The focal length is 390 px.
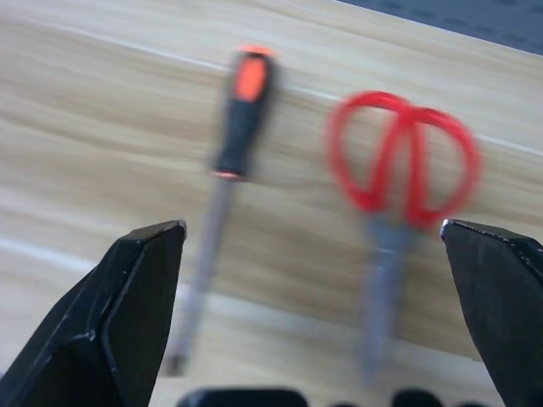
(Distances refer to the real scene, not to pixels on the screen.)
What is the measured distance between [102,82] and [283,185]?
126mm

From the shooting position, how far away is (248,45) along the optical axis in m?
0.253

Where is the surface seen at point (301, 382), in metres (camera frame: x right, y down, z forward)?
(0.013, 0.080, 0.171)

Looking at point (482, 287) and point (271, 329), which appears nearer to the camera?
point (482, 287)

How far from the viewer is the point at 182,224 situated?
103 mm

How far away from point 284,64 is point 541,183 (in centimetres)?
17.4

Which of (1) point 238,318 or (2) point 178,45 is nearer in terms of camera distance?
(1) point 238,318

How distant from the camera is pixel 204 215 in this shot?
198mm

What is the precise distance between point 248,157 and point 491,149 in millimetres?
149

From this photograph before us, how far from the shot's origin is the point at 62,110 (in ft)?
0.718

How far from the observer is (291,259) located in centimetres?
19.1

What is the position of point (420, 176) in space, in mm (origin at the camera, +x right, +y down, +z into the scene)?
(85, -16, 218)

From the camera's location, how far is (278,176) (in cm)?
21.0

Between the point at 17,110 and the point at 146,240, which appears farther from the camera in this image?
the point at 17,110

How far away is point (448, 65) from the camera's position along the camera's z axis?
0.858 feet

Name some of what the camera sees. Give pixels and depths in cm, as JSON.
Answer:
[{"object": "slim black-and-orange-handled screwdriver", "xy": [220, 183], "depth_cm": 20.5}]

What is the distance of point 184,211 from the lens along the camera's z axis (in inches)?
7.79

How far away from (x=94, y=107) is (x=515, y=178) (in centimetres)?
25.0
